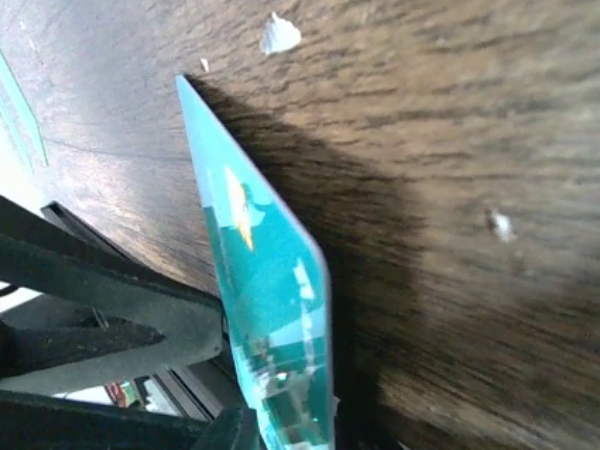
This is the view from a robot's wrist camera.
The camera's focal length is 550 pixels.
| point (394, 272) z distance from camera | 6.1cm |
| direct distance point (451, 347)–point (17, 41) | 24.2cm |
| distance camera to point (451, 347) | 5.7cm |
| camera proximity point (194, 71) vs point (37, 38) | Point (194, 71) |
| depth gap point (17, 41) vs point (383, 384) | 16.1cm |
